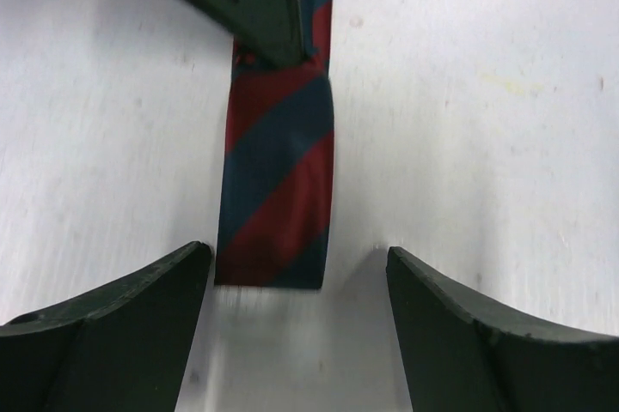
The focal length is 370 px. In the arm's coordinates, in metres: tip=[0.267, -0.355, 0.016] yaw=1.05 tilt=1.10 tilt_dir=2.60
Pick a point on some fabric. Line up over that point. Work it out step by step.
Fabric: at (278, 139)
Spot straight below the gripper: (295, 252)
Offset right in the picture ≈ -0.006 m
Offset up in the picture ≈ 0.039 m
Picture right, in the arm's axes = (cos(yaw), sin(yaw)) = (cos(1.05), sin(1.05)) = (0.498, 0.867)
Picture up, in the arm's axes = (-sin(yaw), cos(yaw)) = (-0.867, 0.498)
Move = offset right × picture right + offset up × picture up = -0.006 × (0.498, 0.867) + 0.039 × (-0.867, 0.498) = (-0.037, 0.014) m
New position = tip + move = (0.267, -0.355) + (-0.037, 0.014) = (0.230, -0.341) m
Distance to move = √((-0.037)² + 0.014²) = 0.040 m
Lined up to begin with (within 0.02 m)? 0.040 ≥ 0.02, so no
